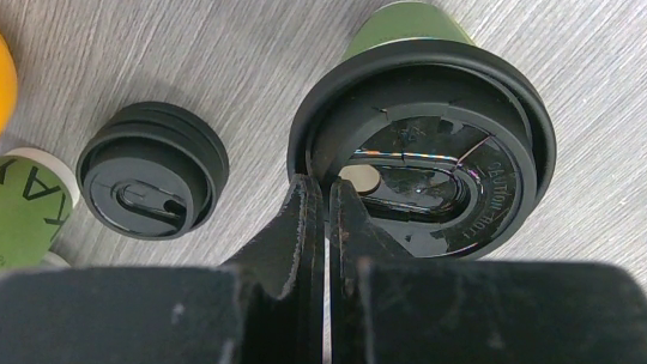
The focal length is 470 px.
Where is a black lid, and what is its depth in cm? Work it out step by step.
Location: (151, 173)
Edges: (96, 134), (212, 211)
Apparent span = √((212 − 96)² + (211 − 134)²) = 139 px
Actual span ≈ 8.6 cm
Depth = focal length × actual span ÷ apparent span = 470 × 8.6 ÷ 139 = 29.1 cm
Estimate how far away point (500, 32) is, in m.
0.263
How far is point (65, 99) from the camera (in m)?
0.311
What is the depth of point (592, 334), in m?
0.031
